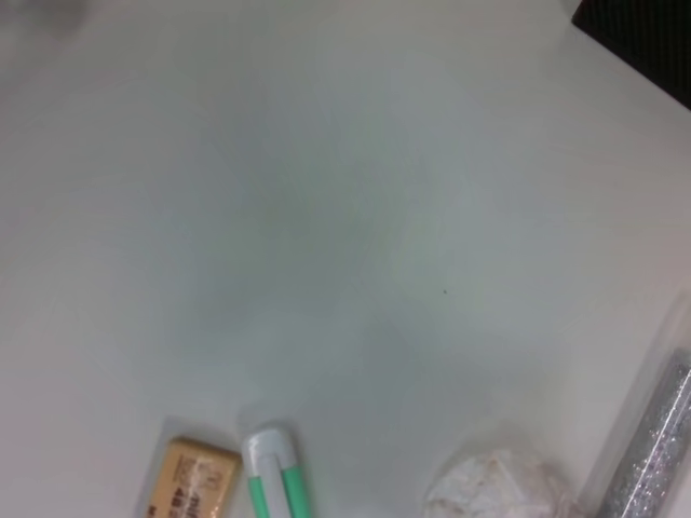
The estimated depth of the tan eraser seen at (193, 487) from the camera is 193 millimeters.
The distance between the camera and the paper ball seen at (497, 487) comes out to 196 millimeters.
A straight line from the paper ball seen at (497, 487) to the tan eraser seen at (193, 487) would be 90 millimeters long.
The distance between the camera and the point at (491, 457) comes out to 200 millimeters.
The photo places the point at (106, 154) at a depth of 221 millimeters.
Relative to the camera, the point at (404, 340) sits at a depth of 209 millimeters.
